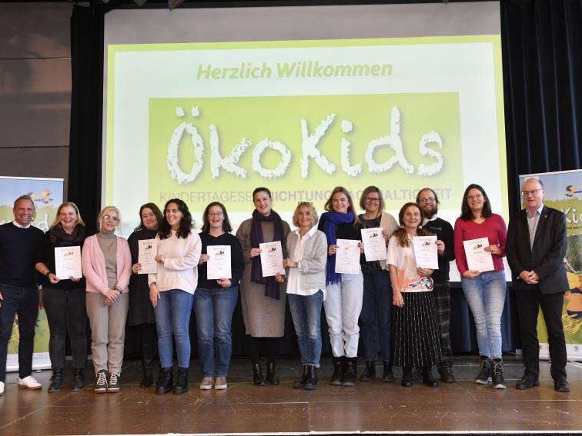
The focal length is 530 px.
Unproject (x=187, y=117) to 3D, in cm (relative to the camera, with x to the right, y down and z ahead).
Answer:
(-116, -113, 588)

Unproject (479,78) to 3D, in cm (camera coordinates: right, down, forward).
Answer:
(209, -156, 585)

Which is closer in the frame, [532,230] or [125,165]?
[532,230]

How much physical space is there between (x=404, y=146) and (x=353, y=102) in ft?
2.43

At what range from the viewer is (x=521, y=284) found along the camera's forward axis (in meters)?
3.95

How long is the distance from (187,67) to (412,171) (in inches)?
109

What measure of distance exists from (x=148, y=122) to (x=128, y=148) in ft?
1.21

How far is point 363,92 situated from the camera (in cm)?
584

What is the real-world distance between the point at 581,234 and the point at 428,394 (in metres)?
2.74

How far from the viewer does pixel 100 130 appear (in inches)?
241

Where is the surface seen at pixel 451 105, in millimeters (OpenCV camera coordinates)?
(1769, -1239, 5806)

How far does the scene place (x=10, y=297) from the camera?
4197 millimetres

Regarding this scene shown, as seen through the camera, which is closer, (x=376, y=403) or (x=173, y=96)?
(x=376, y=403)

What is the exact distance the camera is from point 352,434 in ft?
9.46

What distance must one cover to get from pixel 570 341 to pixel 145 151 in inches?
193

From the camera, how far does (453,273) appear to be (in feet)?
18.8

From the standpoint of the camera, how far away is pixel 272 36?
6.03 metres

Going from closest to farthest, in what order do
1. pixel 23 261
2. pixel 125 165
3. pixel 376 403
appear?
pixel 376 403
pixel 23 261
pixel 125 165

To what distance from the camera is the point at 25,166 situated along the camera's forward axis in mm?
6311

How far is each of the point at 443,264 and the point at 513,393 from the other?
1.08 metres

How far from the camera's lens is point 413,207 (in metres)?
4.14

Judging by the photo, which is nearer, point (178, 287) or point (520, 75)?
point (178, 287)

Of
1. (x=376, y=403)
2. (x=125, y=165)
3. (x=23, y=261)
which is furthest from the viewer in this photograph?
(x=125, y=165)
